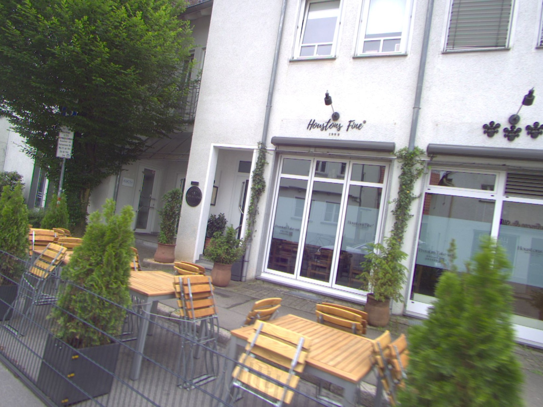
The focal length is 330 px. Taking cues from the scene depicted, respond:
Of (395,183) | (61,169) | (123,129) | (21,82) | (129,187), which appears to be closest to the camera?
(395,183)

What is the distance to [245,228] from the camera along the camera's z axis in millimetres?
7502

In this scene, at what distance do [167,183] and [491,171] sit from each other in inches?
373

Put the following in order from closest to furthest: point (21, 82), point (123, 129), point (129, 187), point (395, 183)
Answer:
point (395, 183) → point (21, 82) → point (123, 129) → point (129, 187)

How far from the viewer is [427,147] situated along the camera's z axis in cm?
625

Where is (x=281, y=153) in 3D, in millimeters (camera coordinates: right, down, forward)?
(222, -1074, 7519)

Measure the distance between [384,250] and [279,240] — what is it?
328 cm

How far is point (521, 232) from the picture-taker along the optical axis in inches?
229

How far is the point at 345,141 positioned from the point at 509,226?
3250 mm

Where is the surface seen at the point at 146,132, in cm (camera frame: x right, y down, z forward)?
(-323, -176, 862)

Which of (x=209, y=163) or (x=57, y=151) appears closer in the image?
(x=209, y=163)

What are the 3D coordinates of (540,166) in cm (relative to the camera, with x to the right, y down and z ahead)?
(435, -57, 560)

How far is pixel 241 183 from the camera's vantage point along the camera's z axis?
898 centimetres

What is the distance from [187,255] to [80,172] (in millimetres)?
4118

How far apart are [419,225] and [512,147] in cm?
190

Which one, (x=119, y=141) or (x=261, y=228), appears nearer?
(x=261, y=228)

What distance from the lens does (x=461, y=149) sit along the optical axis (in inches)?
228

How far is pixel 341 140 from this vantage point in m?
6.84

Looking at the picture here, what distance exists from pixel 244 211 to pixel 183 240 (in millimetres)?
1798

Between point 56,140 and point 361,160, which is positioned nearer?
point 361,160

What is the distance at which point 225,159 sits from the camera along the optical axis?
921 centimetres

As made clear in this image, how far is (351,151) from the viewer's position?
22.2 ft

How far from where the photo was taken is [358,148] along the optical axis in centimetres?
648
